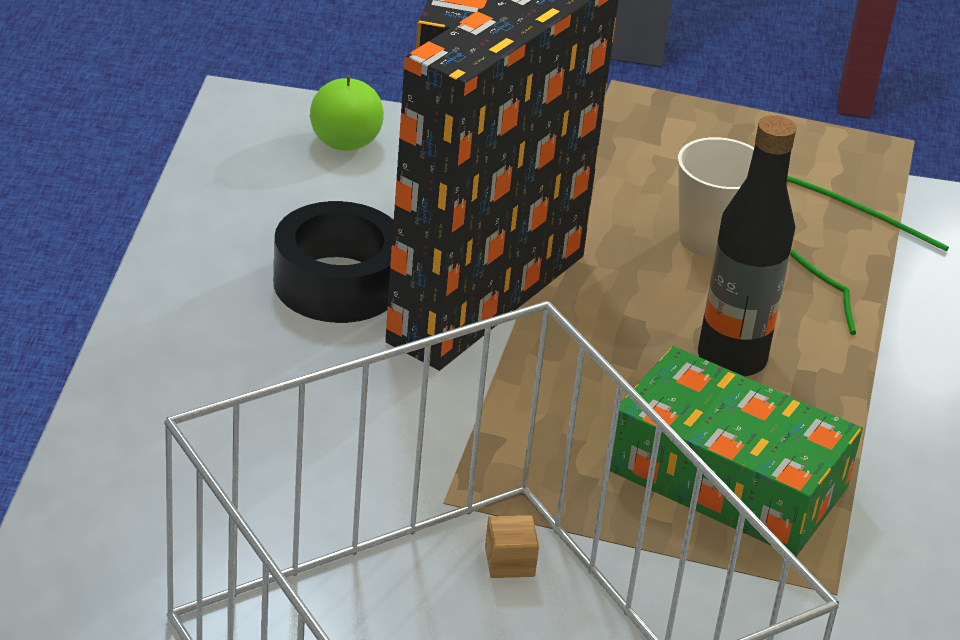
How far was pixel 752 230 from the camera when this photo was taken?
1730 millimetres

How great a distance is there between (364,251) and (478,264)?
16.3cm

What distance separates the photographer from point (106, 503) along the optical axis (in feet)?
5.370

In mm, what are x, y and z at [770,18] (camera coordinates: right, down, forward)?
(540, -561, 4028)

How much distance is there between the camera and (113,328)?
1803 millimetres

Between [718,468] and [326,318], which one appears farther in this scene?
[326,318]

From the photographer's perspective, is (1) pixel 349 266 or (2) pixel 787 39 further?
(2) pixel 787 39

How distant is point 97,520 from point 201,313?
0.263 metres

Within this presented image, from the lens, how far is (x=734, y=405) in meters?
1.687

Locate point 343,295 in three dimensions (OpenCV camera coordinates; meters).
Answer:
(-0.114, -0.021, 1.815)

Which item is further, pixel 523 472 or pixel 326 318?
pixel 326 318

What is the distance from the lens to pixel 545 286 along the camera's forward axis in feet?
6.213

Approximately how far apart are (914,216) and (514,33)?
20.87 inches

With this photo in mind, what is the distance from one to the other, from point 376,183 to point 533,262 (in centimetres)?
21.9

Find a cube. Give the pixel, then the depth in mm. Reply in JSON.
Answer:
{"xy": [511, 546], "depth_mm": 1587}

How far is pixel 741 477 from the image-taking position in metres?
1.638

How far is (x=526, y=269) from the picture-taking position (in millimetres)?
1847

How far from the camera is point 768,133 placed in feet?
5.542
